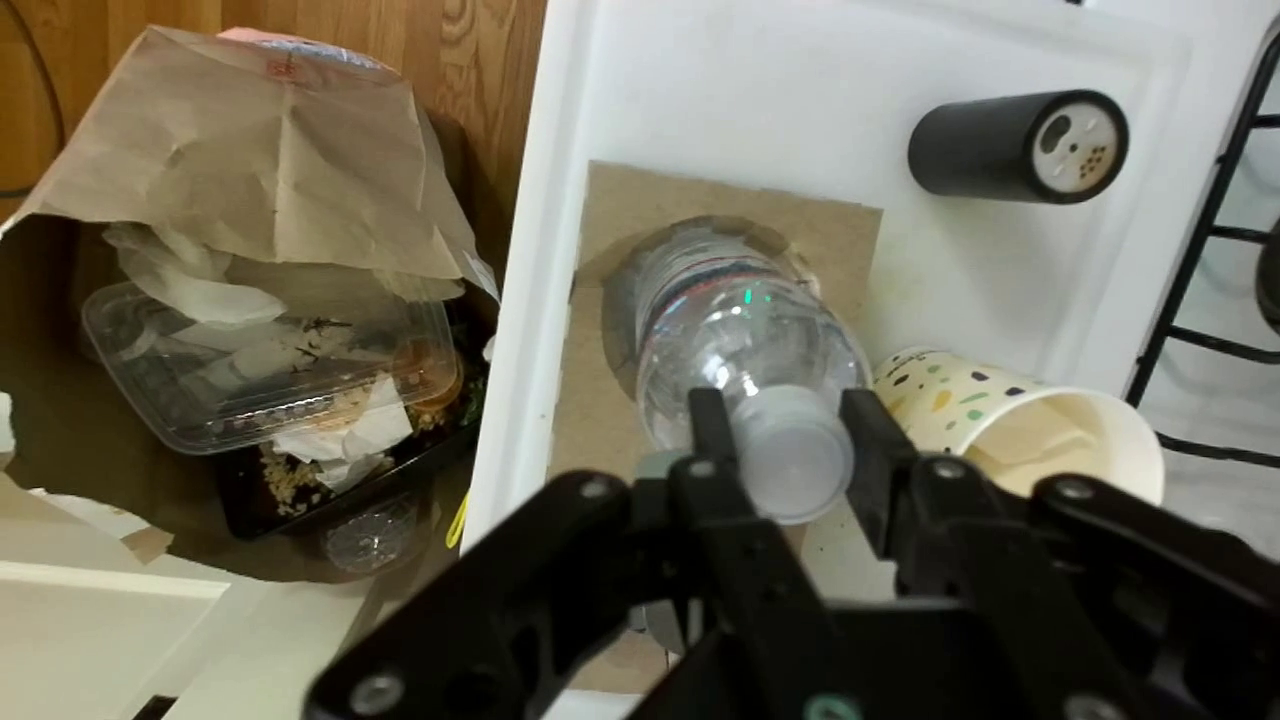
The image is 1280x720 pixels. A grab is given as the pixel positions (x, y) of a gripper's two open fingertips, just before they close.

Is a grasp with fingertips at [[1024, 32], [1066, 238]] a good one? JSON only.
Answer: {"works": true}

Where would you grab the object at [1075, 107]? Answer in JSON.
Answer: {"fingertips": [[1014, 227], [1036, 64]]}

